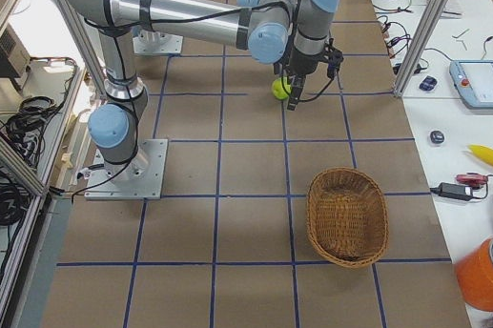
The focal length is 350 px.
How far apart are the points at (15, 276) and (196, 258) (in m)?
1.23
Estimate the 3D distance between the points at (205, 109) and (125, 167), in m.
0.43
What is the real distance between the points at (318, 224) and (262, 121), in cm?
48.7
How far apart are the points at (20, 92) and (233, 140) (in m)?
1.91
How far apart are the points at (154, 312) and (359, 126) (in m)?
0.98
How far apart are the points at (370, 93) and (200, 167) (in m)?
0.75
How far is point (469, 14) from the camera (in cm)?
181.3
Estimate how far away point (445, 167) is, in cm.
133.1
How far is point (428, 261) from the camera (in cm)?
105.9
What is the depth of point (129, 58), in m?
0.97
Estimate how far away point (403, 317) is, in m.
0.98
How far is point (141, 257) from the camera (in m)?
1.08
